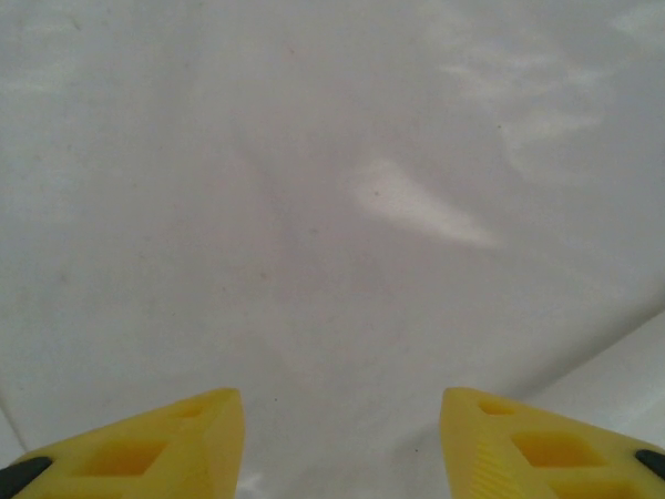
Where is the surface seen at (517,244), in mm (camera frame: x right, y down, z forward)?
(77, -2, 182)

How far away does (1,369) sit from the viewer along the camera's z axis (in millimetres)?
162

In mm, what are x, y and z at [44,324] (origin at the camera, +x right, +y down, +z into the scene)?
(-109, 28, 164)

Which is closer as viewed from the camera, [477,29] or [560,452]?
[560,452]

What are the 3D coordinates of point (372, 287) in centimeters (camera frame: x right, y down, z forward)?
(1.6, 1.5, 17.5)

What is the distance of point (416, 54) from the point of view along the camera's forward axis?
0.592 ft

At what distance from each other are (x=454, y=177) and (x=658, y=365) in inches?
4.76

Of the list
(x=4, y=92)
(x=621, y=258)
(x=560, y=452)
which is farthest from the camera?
(x=621, y=258)

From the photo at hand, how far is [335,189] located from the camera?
0.175 meters

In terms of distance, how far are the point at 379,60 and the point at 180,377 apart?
0.491 ft

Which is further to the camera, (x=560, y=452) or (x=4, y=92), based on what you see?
(x=4, y=92)

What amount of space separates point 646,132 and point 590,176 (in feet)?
0.113

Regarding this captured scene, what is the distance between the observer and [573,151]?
18.5 cm

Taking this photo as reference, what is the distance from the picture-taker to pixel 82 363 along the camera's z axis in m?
0.165

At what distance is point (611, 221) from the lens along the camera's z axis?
0.186 m

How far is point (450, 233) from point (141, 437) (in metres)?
0.139

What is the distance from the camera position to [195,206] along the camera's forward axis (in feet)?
0.558

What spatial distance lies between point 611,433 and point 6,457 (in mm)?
196

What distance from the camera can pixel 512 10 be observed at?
0.185m

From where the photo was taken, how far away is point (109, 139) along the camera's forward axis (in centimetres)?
16.8

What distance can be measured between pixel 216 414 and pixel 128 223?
4.48 inches

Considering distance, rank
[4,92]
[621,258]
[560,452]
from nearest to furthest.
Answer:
1. [560,452]
2. [4,92]
3. [621,258]
